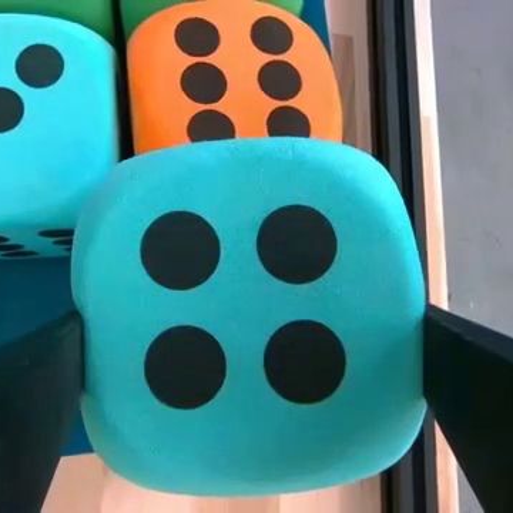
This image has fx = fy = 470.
- Tell me the sideways offset of the teal die seen at <248, 280> relative to the end effector.
- left 0.4 cm
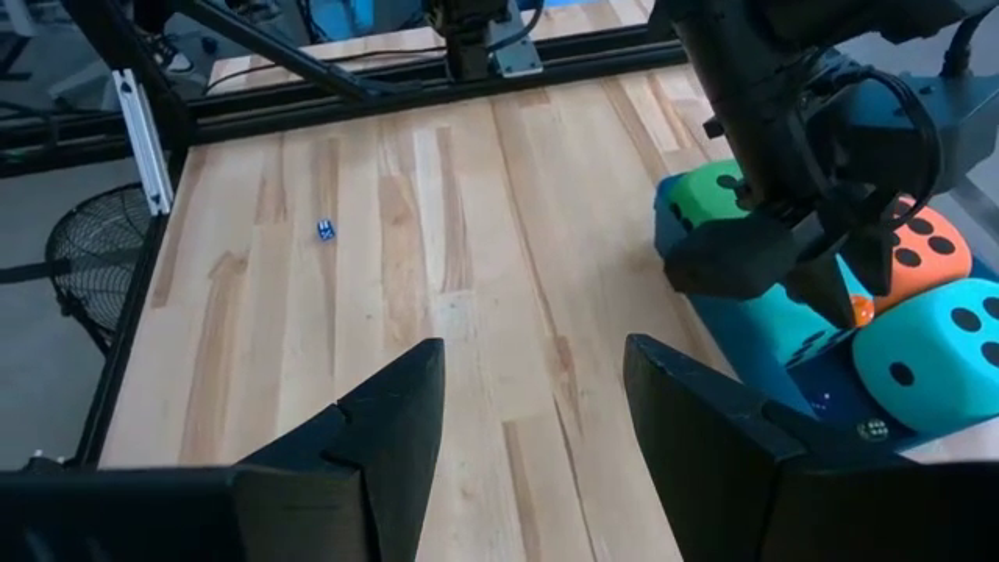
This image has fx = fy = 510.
- Tell me the sideways offset of the teal die seen at <927, 344> relative to the end effector.
a. left 26.5 cm
b. right 26.5 cm
- b
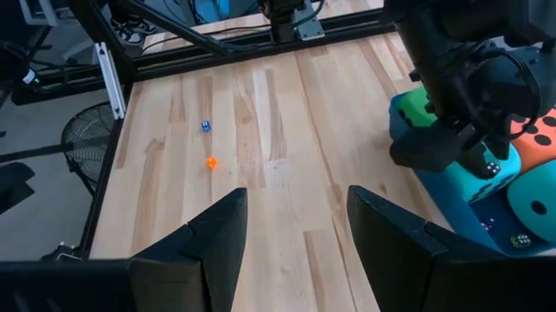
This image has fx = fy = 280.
- Tell me the sideways offset of the blue tray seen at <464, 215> relative to the end effector.
a. right 21.1 cm
b. left 21.1 cm
- a
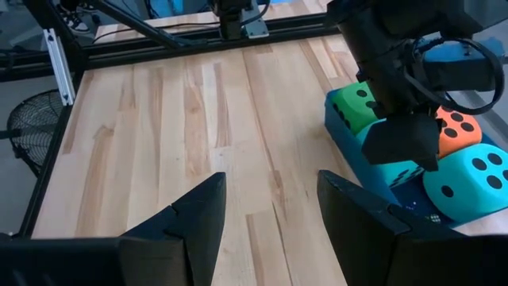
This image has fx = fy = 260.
- Tell me the sideways offset of the teal die seen at <466, 187> relative to the end effector.
a. left 25.7 cm
b. right 25.7 cm
- b
